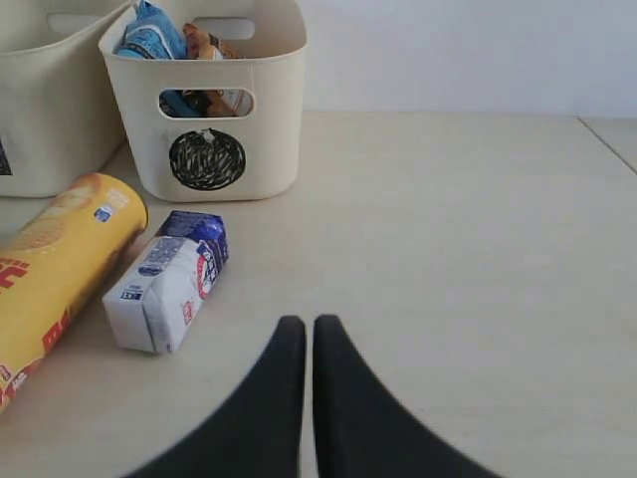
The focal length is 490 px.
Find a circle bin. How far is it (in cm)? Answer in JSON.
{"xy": [262, 138], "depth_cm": 44.1}
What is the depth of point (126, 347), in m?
0.332
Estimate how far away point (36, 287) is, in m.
0.302
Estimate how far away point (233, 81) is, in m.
0.399
